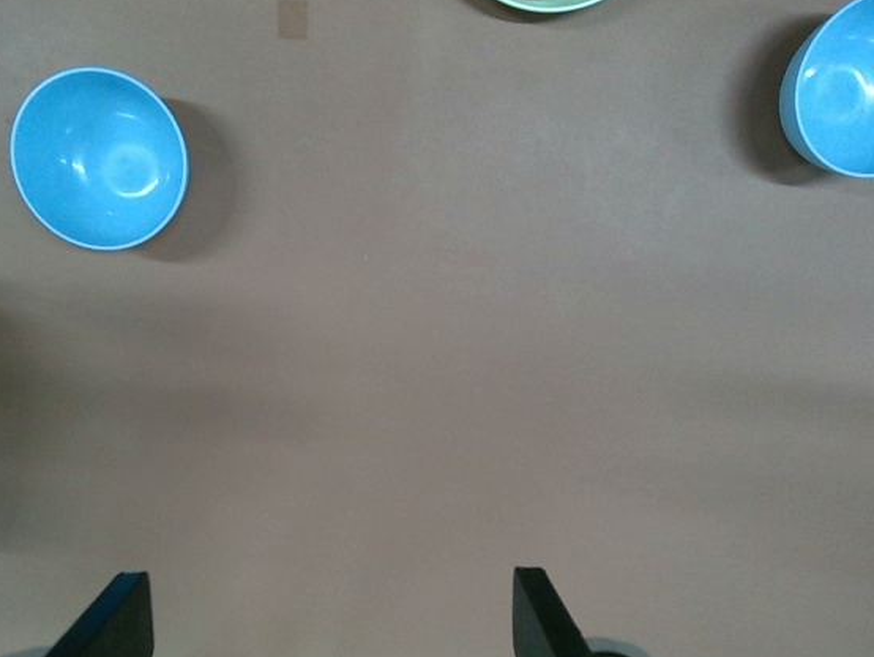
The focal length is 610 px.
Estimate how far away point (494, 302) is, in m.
0.548
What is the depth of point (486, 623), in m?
0.623
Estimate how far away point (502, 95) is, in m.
0.509
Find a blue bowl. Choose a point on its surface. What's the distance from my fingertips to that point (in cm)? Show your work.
Where the fingertips would meet: at (335, 580), depth: about 16.4 cm
Blue bowl: at (101, 168), depth: about 51.1 cm
Ahead = object depth - fingertip depth = 51.1 - 16.4 = 34.7 cm
Right of the fingertips: about -21.8 cm
Down from the fingertips: about -21.4 cm
Total distance = sqrt(ahead^2 + right^2 + down^2) = sqrt(34.7^2 + (-21.8)^2 + (-21.4)^2) = 46.2 cm
